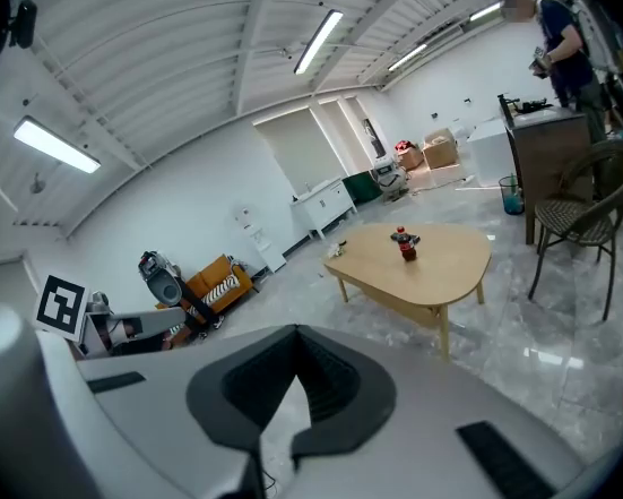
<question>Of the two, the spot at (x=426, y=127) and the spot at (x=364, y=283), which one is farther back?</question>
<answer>spot at (x=426, y=127)</answer>
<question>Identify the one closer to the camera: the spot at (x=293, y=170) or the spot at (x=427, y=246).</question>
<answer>spot at (x=427, y=246)</answer>
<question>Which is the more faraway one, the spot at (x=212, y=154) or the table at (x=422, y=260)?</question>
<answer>spot at (x=212, y=154)</answer>
